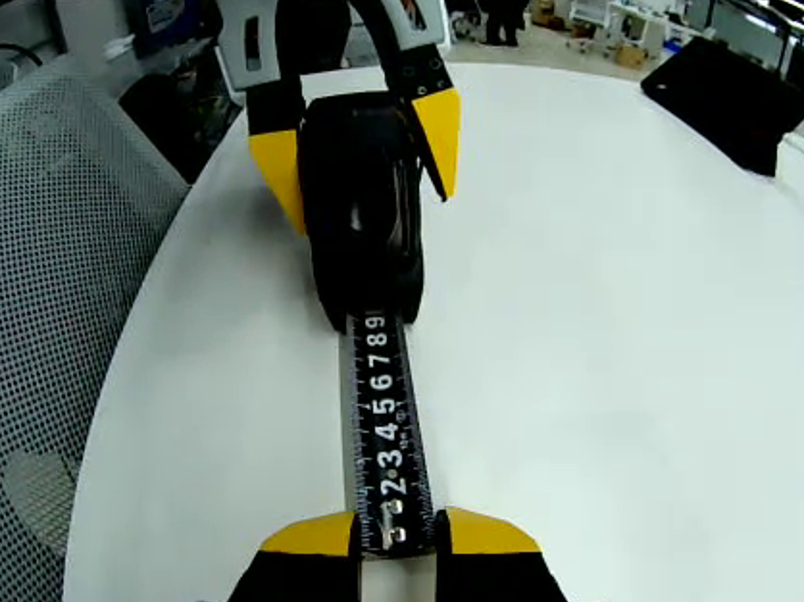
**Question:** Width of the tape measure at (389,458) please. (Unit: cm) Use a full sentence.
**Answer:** The tape measure at (389,458) is roughly 2.2 centimetres across.

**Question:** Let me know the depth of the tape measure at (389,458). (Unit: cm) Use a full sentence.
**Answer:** Looking through the camera, the tape measure at (389,458) is about 12.8 centimetres away.

